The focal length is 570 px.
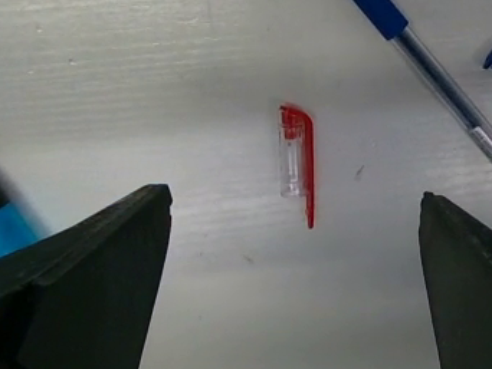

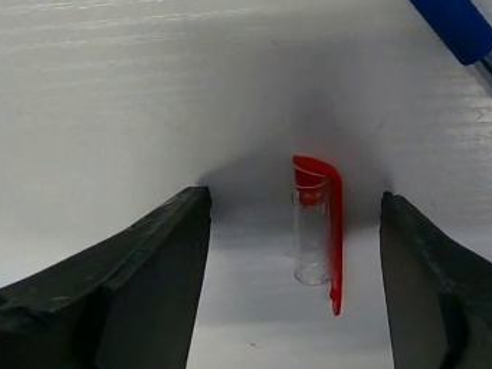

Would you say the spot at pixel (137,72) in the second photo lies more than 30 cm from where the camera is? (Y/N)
N
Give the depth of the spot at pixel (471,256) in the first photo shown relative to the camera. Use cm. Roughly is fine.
Its depth is about 10 cm.
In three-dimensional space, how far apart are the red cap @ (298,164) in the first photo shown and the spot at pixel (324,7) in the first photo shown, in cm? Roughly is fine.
Just about 6 cm.
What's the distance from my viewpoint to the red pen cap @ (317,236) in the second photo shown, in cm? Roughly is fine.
Approximately 15 cm.
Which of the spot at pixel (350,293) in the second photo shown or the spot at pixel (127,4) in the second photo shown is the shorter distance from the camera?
The spot at pixel (127,4) in the second photo shown is nearer.
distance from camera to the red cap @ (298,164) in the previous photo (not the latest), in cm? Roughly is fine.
Roughly 22 cm from the viewpoint.
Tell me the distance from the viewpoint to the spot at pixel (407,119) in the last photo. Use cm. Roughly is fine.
The depth is 14 cm.
